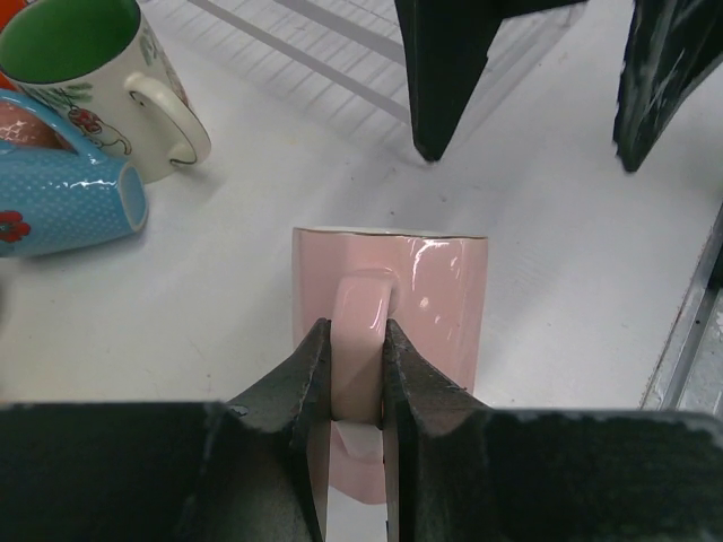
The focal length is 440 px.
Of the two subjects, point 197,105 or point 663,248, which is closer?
point 663,248

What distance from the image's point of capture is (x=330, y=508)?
0.269m

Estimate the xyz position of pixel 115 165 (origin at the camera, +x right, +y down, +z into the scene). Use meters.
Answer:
(-0.180, -0.080, 0.320)

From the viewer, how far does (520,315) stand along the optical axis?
31.2 cm

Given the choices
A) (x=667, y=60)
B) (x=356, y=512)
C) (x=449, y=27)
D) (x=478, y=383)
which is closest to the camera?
(x=667, y=60)

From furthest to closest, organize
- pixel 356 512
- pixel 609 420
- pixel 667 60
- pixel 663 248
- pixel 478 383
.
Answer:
1. pixel 663 248
2. pixel 478 383
3. pixel 356 512
4. pixel 667 60
5. pixel 609 420

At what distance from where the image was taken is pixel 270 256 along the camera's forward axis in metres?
0.344

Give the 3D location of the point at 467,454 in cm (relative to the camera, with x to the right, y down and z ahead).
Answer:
(1.1, 1.8, 4.4)

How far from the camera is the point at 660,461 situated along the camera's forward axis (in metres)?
0.032

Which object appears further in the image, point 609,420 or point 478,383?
point 478,383

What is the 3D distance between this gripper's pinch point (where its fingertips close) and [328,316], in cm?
1.6

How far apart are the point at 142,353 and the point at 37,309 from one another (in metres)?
0.099

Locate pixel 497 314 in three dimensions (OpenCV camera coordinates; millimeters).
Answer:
(96, 28, 314)

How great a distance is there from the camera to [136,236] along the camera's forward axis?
0.360 meters

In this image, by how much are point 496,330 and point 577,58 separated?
0.935ft

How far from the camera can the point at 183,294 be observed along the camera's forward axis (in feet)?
1.100

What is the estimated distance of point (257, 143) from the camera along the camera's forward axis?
0.392m

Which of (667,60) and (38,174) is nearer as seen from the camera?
(667,60)

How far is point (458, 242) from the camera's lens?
0.523ft

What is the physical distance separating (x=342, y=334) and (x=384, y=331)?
0.039 feet

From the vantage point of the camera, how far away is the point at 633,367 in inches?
11.52

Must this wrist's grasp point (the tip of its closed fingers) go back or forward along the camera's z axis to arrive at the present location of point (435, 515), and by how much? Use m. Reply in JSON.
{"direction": "back", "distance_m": 0.091}

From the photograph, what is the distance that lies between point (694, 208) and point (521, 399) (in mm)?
209

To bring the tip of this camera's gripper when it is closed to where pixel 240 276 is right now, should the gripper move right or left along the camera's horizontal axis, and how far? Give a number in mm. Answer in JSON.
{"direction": "left", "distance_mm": 93}

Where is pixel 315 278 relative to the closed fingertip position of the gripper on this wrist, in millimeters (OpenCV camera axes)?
(-17, -17, 14)

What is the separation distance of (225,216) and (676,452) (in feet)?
1.187

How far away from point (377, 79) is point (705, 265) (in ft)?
1.018
